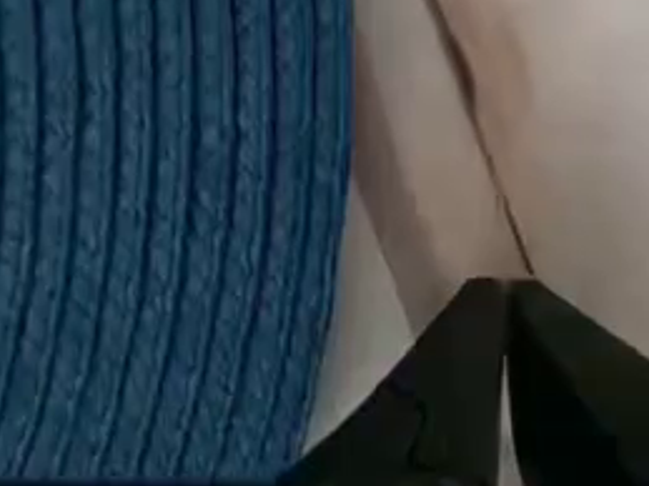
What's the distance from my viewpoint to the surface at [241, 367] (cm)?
11 centimeters

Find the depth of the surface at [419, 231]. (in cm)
11 centimeters

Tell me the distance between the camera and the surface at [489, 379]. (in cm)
8 centimeters

